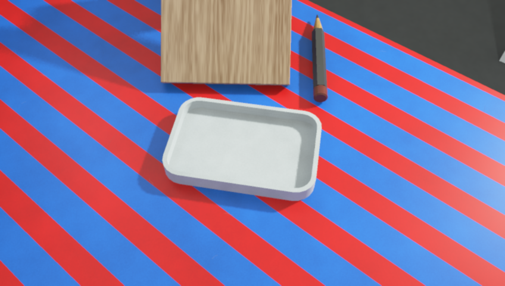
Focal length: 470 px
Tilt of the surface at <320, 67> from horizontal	1 deg
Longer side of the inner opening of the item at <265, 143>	9.7 cm
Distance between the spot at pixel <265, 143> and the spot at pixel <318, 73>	7.5 cm
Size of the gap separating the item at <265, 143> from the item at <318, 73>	1.9 cm
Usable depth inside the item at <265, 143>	0.8 cm
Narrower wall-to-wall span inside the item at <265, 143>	6.2 cm
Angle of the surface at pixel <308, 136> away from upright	90 deg
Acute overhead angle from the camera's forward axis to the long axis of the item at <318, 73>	3 deg
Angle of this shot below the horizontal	54 deg
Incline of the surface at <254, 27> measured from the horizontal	41 deg
